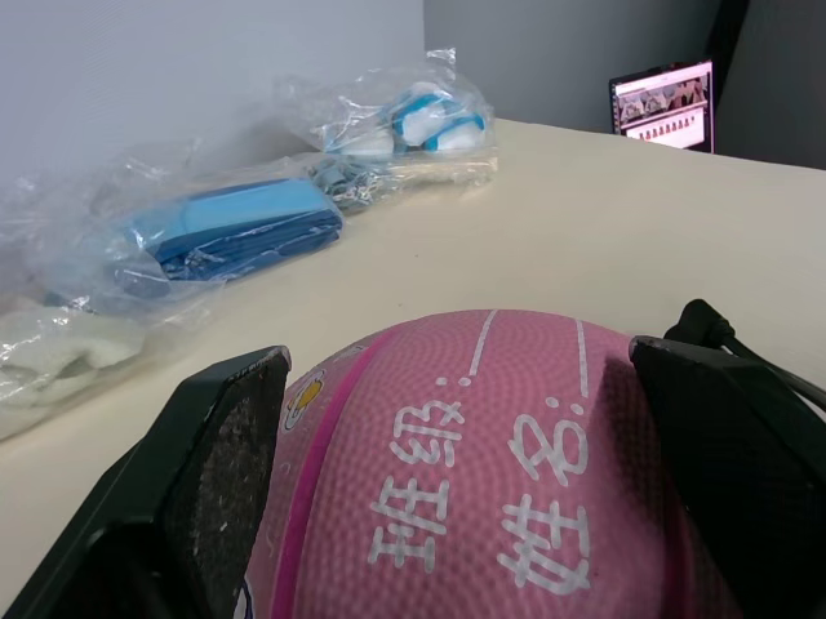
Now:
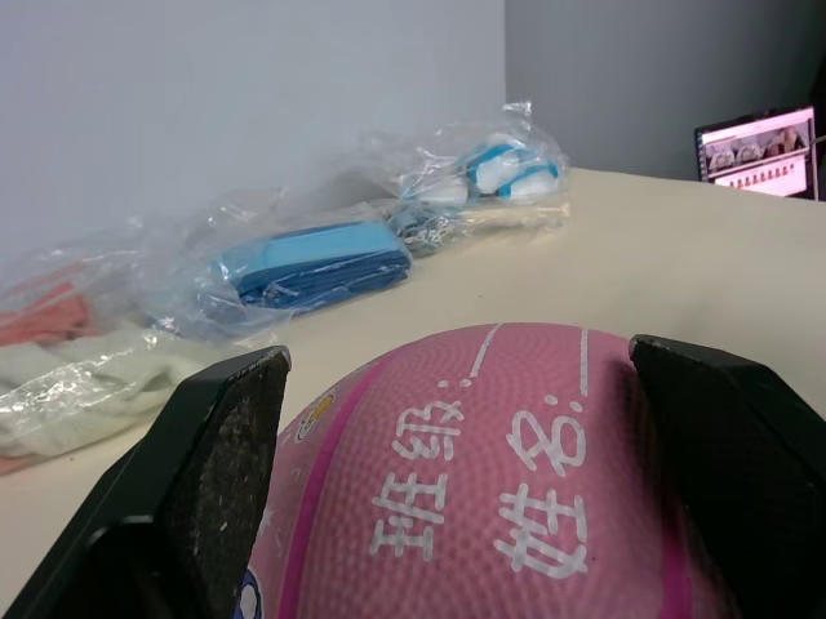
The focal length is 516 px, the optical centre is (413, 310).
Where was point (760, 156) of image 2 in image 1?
[666, 108]
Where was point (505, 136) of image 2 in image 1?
[430, 85]
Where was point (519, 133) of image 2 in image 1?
[444, 82]
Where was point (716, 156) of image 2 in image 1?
[627, 107]
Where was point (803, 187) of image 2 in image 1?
[701, 139]
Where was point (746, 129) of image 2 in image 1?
[654, 81]
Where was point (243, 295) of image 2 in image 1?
[163, 265]
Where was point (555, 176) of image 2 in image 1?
[481, 128]
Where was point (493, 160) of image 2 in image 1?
[420, 111]
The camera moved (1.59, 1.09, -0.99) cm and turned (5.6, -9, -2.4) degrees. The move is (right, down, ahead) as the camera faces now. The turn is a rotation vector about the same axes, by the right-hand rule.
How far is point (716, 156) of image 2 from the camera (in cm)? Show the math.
Match in image 1: (627, 107)
Lens distortion: small
Corrected for the turn = (627, 107) rotated by (-5.6, 9, 2.4) degrees = (728, 160)
Shift in x = 728 - 716 = 12 px
Pixels from centre = 728 - 413 = 315 px
Depth = (focal length * move right - pixels from centre * move ahead) / shift = (516 * 1.59 - 315 * (-0.99)) / 12 = (820.44 - (-311.85)) / 12 = 1132.29 / 12 = 94.4 cm
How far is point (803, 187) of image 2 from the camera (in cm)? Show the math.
Match in image 1: (701, 139)
Lens distortion: small
Corrected for the turn = (701, 139) rotated by (-5.6, 9, 2.4) degrees = (815, 193)
Shift in x = 815 - 803 = 12 px
Pixels from centre = 815 - 413 = 402 px
Depth = (focal length * move right - pixels from centre * move ahead) / shift = (516 * 1.59 - 402 * (-0.99)) / 12 = (820.44 - (-397.98)) / 12 = 1218.42 / 12 = 101.5 cm
